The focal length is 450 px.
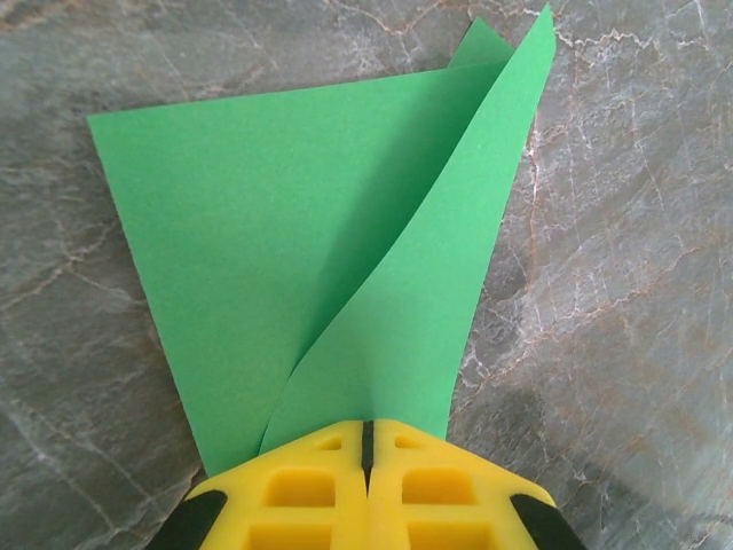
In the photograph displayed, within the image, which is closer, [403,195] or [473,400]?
[403,195]

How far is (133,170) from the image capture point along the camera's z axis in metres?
0.063

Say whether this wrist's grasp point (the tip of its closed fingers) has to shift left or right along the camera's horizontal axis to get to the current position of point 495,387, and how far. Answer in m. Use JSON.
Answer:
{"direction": "right", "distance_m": 0.032}

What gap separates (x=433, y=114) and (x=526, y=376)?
0.235 feet

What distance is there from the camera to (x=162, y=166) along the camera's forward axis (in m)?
0.065

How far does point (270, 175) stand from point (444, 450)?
54 mm

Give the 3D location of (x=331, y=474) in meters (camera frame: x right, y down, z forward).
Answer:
(-0.005, 0.031, 0.069)

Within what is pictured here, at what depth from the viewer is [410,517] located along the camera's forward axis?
0.189ft

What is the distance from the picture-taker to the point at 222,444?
0.253 feet

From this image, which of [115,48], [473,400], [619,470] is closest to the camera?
[115,48]

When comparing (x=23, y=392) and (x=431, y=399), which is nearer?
(x=23, y=392)

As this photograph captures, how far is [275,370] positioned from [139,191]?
36mm

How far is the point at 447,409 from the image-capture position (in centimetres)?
10.0

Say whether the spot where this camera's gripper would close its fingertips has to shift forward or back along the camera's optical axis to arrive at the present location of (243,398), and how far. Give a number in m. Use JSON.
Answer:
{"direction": "back", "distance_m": 0.017}

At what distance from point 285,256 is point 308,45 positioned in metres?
0.035

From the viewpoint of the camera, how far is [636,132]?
4.70 inches

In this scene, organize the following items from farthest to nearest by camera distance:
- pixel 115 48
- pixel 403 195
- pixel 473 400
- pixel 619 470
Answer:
pixel 619 470, pixel 473 400, pixel 403 195, pixel 115 48

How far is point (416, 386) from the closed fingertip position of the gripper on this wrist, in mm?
16

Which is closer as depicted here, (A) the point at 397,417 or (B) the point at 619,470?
(A) the point at 397,417

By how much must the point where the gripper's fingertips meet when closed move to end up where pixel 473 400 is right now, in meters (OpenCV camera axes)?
(0.026, -0.005, 0.015)

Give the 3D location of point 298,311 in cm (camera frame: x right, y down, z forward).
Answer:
(-1.1, 0.6, 7.8)

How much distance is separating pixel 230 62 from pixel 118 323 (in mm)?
43

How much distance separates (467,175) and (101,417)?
0.252ft

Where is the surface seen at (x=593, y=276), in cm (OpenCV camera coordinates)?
(6.4, 0.0, 12.3)

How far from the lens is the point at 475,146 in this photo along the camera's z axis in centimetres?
8.9

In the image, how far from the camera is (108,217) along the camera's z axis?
2.53 inches

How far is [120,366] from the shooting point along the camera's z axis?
0.069 meters
